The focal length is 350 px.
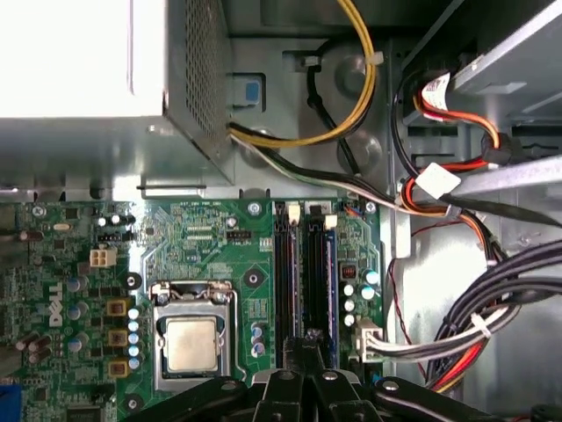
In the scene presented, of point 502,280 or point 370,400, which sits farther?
point 502,280

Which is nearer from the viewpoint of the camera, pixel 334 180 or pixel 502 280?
pixel 502 280

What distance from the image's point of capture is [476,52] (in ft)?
0.478

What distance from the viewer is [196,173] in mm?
167

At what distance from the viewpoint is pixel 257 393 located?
0.103 metres

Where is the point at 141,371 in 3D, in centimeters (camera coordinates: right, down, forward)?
(-8.4, 9.5, 21.1)

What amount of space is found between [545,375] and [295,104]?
0.255 meters

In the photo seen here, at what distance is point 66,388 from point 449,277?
25.5cm

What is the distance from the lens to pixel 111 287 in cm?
21.2

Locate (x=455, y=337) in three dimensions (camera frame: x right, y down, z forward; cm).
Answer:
(8.5, 5.9, 16.8)

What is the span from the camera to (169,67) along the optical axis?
0.077m

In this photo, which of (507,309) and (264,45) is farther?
(264,45)

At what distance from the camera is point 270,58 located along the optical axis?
9.07 inches

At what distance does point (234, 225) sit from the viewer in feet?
0.708

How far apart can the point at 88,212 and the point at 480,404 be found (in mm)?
290

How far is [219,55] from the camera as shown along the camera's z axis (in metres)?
0.165

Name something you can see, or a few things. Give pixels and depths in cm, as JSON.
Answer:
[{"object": "processor", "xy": [194, 344], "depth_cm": 20.8}]

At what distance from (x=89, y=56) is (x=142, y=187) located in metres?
0.151
